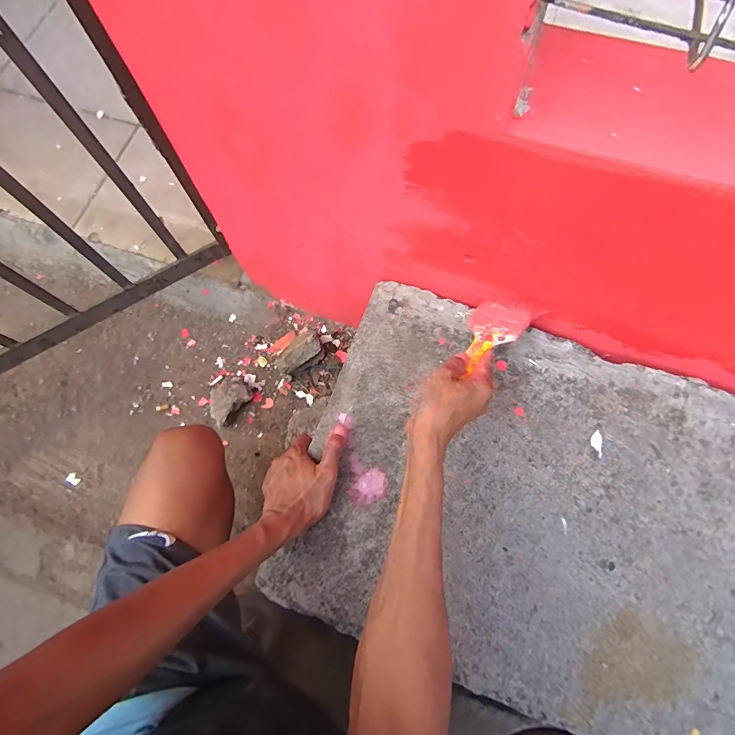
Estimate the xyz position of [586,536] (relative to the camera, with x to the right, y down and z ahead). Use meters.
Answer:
(0.240, 0.185, 0.445)

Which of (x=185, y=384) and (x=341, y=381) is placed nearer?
(x=341, y=381)

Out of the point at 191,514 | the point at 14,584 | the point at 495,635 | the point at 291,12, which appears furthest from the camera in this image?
the point at 14,584

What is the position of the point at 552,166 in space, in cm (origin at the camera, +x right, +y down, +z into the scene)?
(14.5, -15.8, 31.8)

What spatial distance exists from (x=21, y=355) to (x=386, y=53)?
74.7 centimetres

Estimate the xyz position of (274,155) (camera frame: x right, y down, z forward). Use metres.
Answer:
(-0.100, -0.228, 0.437)

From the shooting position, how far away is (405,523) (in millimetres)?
353

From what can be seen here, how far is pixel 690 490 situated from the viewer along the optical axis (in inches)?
18.07

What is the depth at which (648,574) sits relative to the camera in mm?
433

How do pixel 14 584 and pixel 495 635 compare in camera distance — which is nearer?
pixel 495 635

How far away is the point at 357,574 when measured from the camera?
43.8cm

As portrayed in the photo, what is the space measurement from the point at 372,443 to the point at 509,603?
220 mm

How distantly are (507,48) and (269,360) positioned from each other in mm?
633

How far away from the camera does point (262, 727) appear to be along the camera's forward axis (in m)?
0.376

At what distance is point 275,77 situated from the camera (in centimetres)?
34.9

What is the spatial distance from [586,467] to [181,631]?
433 mm

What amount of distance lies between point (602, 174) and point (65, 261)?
0.974m

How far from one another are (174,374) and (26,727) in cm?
62.3

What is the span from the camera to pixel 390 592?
33.4 cm

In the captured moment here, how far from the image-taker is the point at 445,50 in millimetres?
272

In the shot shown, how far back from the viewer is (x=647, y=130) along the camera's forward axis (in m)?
0.310

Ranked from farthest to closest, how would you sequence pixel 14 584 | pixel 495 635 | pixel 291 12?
pixel 14 584, pixel 495 635, pixel 291 12
